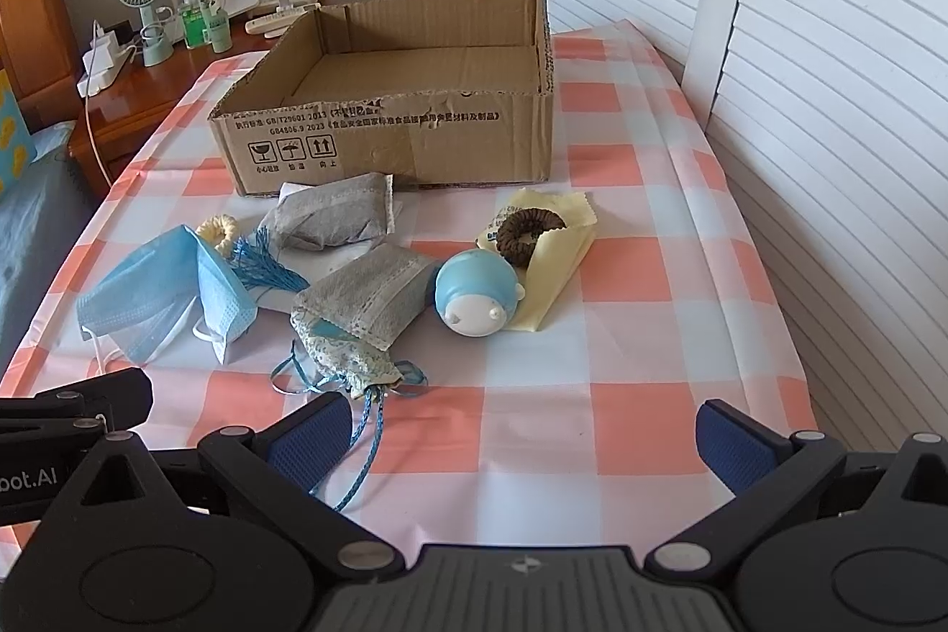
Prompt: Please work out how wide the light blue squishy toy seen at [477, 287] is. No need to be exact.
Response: approximately 5 cm

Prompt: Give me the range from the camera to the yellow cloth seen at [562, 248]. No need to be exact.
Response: approximately 32 cm

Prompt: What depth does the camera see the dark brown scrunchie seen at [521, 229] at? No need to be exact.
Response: approximately 35 cm

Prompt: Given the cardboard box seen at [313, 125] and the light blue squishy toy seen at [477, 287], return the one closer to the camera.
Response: the light blue squishy toy

